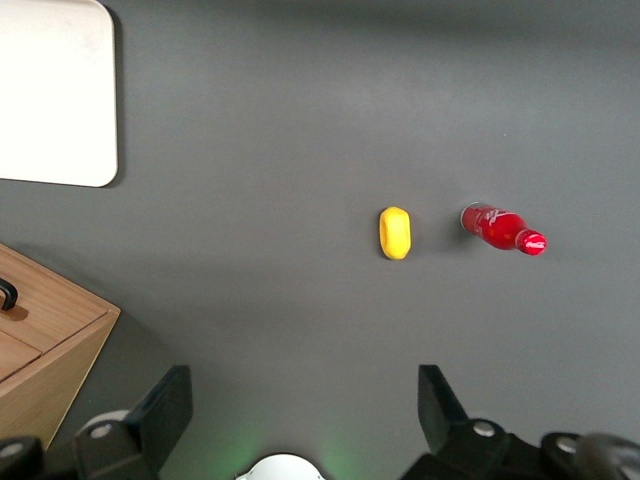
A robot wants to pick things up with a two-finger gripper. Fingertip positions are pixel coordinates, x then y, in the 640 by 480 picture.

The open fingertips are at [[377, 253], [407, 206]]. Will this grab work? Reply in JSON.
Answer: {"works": true}

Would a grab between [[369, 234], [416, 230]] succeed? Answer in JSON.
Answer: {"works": true}

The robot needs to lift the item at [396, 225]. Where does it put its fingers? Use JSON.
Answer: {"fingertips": [[373, 232], [412, 231]]}

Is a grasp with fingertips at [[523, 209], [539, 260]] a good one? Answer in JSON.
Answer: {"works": true}

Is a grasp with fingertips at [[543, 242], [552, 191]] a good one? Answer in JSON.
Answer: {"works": false, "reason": "slips"}

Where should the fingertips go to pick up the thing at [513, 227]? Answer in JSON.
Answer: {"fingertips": [[514, 263], [519, 213]]}

